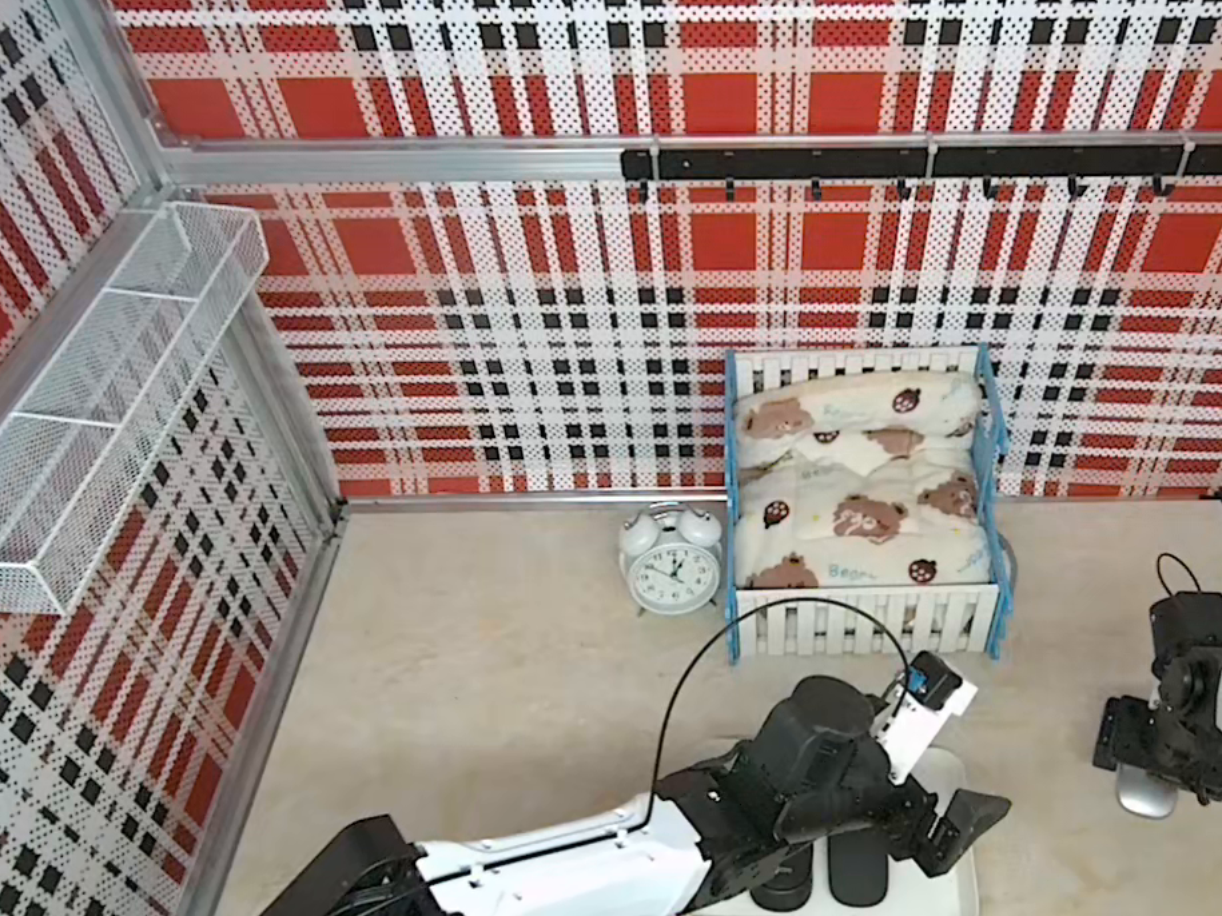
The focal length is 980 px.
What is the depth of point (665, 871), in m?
0.579
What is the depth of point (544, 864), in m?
0.518
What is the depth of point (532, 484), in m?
1.275
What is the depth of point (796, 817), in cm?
66.5
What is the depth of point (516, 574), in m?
1.170
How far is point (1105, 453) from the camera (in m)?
1.229
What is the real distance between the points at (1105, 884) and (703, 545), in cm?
52.1
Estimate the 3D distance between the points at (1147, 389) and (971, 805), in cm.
69.3
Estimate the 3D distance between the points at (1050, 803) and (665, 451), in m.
0.636
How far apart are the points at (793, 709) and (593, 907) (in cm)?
17.4
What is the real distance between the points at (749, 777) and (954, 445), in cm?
61.9
